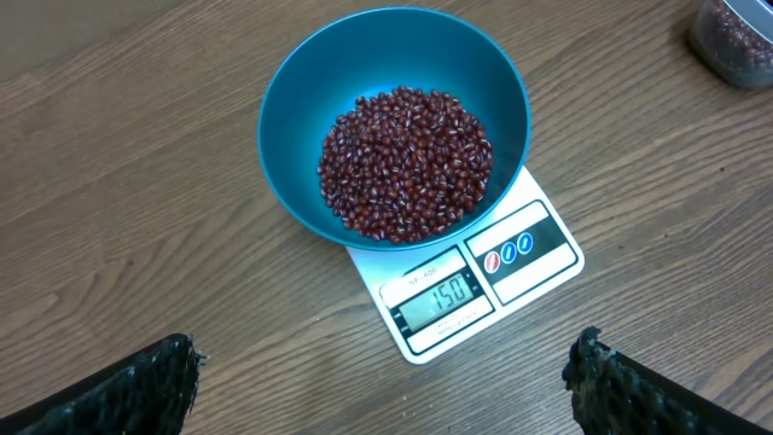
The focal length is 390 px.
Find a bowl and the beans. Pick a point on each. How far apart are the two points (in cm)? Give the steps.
Bowl: pixel (290, 133), depth ≈ 27.7 cm
Beans: pixel (405, 162), depth ≈ 27.9 cm
Difference in the image plane ≈ 8.3 cm
Depth difference = 27.9 − 27.7 = 0.2 cm
Total distance = √(difference in the image plane² + depth difference²) = √(8.3² + 0.2²) = 8.3 cm
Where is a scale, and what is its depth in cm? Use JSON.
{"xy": [530, 261], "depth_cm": 29.0}
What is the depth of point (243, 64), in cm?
39.4
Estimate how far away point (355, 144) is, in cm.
29.6
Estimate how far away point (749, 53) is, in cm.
29.6
